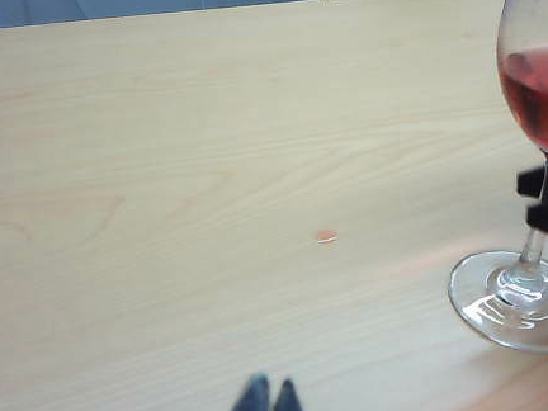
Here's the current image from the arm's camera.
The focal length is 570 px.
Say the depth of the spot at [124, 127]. 47.8 cm
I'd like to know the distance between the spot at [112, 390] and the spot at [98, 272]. 8.3 cm
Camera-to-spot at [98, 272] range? 33.7 cm
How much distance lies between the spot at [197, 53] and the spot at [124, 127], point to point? 17.1 cm
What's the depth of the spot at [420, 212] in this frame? 37.6 cm
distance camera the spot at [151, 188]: 40.5 cm
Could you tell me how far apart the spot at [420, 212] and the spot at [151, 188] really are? 18.4 cm
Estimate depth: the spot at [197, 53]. 61.3 cm
